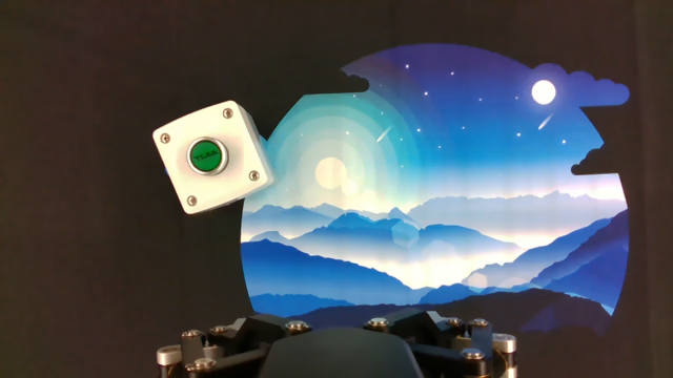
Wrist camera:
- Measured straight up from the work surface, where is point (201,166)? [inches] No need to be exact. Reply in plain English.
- Its height is 3 inches.
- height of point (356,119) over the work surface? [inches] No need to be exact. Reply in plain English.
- Its height is 0 inches.
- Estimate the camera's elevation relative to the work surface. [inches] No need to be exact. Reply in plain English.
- The camera is at 18 inches.
